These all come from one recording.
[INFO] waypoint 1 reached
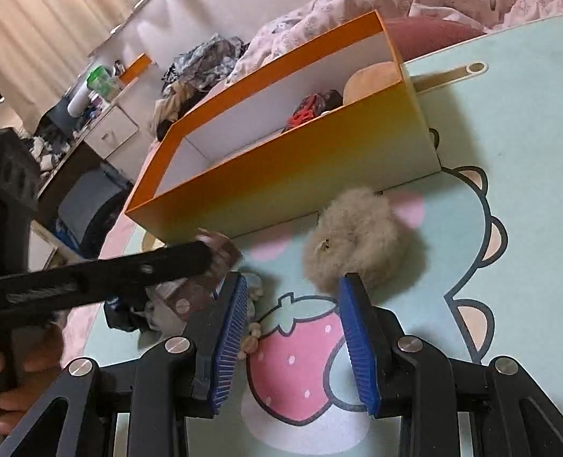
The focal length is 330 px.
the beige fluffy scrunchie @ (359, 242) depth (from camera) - 150 mm
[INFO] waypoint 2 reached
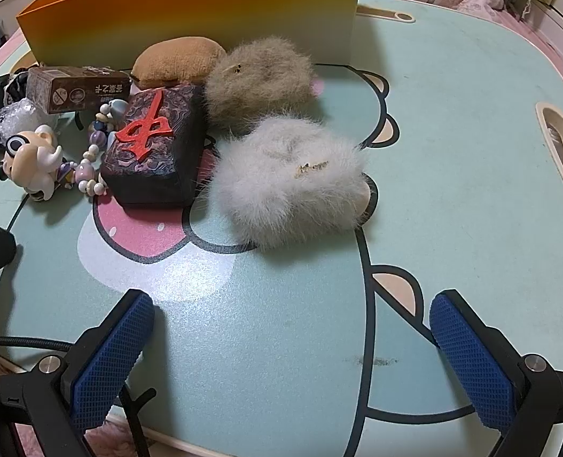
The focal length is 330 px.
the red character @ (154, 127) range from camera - 126 mm
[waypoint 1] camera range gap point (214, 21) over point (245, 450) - 1149 mm
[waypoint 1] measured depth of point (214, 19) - 1283 mm
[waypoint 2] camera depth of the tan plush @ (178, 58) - 140 mm
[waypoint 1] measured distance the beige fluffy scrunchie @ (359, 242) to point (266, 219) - 97 mm
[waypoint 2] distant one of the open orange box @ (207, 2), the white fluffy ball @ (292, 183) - the open orange box
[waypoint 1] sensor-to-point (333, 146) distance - 171 mm
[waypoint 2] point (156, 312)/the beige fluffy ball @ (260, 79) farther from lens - the beige fluffy ball @ (260, 79)
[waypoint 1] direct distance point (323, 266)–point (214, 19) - 1530 mm
